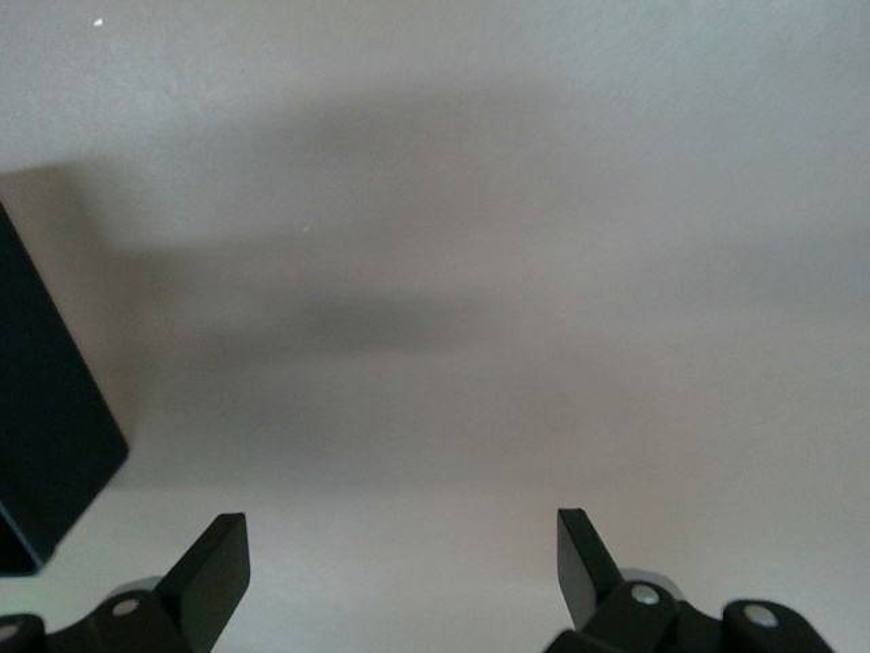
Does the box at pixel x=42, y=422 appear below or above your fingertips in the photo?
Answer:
Above.
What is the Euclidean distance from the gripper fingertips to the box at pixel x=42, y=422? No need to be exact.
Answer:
12 inches.
